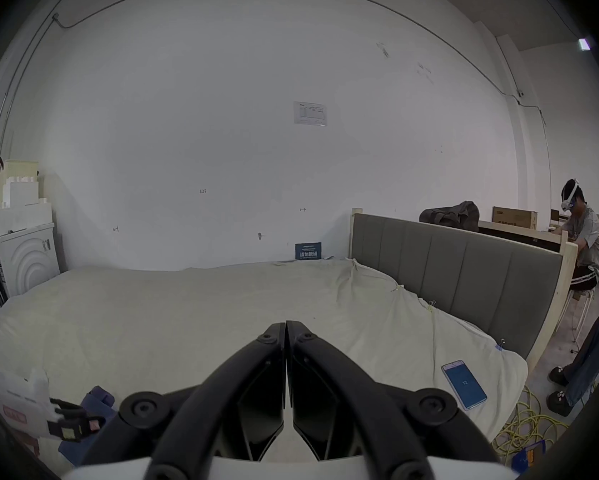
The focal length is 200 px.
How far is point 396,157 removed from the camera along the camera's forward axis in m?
1.38

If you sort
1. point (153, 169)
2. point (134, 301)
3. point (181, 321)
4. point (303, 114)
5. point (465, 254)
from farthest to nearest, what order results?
point (303, 114), point (153, 169), point (134, 301), point (181, 321), point (465, 254)

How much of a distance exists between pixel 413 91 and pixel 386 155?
797 mm

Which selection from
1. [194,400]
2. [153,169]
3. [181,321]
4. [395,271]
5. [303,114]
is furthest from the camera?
[303,114]

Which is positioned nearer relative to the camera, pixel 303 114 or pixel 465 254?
pixel 465 254

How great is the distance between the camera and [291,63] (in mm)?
1041

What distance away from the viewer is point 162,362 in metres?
0.38

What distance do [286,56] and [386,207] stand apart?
1.31 metres

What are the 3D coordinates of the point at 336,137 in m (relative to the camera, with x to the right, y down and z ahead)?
(0.254, -0.676, 1.229)

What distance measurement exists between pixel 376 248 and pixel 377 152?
30.14 inches

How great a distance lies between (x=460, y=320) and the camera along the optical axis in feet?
1.54

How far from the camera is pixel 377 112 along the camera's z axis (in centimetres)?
127.0

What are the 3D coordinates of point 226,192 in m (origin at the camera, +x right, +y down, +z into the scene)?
(-0.428, -0.279, 1.121)

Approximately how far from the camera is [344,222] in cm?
135.3

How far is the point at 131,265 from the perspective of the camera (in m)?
1.02

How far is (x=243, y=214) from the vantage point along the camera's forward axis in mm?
1171

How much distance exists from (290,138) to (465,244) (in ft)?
3.54

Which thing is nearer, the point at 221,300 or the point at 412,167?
the point at 221,300

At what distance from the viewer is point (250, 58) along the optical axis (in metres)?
0.97

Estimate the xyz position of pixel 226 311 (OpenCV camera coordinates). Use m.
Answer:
(-0.255, 0.254, 0.657)

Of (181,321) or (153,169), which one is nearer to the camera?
(181,321)

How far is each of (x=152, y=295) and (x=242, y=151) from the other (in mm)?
911

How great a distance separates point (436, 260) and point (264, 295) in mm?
669
